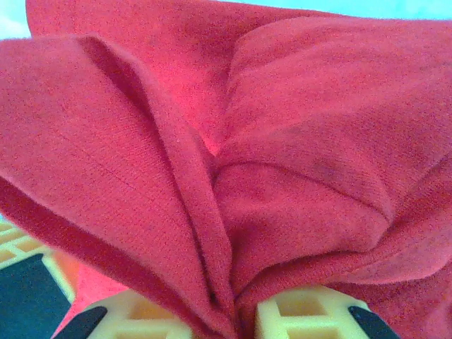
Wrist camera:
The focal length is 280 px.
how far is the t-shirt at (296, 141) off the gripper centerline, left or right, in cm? 1.9cm right.
